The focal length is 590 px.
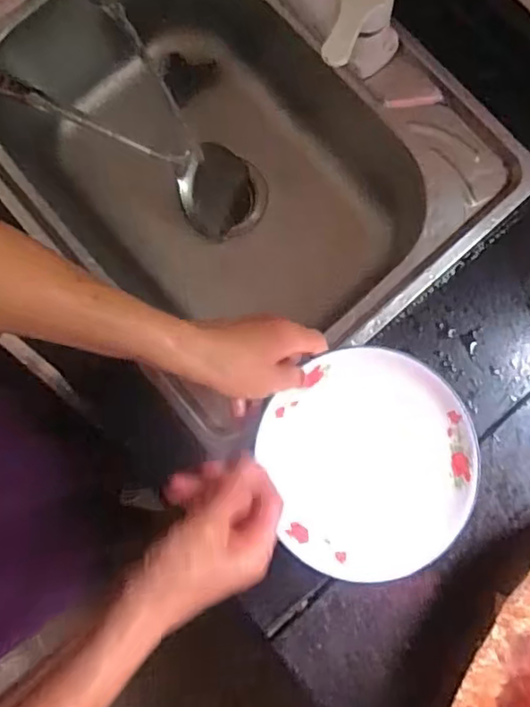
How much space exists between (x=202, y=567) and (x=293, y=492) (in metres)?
0.133

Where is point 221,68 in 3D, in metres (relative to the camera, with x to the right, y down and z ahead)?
(-0.057, -0.369, 0.732)

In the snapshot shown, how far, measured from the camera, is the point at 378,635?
0.538 meters

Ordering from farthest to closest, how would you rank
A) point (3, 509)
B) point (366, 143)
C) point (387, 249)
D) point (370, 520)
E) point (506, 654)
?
point (366, 143)
point (387, 249)
point (3, 509)
point (370, 520)
point (506, 654)

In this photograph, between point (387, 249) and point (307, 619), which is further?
point (387, 249)

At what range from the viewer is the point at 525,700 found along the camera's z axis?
455 mm

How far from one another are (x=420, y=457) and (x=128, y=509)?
0.317 m

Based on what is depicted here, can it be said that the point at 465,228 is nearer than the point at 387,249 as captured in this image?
Yes

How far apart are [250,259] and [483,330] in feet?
1.016

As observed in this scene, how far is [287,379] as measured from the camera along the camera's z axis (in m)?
0.484

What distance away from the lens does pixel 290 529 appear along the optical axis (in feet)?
1.716

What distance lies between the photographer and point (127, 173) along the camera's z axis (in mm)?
672

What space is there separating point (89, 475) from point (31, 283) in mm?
326

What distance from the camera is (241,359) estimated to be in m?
0.437

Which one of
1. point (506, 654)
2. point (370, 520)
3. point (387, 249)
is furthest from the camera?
point (387, 249)

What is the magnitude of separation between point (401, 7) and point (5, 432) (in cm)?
58.3

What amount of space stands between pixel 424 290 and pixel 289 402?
0.162 meters

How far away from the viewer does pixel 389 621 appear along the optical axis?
1.762 ft

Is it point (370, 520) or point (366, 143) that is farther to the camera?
point (366, 143)

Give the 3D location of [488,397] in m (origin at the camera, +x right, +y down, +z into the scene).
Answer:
(0.205, 0.039, 0.541)

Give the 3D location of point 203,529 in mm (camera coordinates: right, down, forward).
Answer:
(-41, 117, 423)

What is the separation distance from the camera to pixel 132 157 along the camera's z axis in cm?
66.0

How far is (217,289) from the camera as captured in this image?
74.8cm
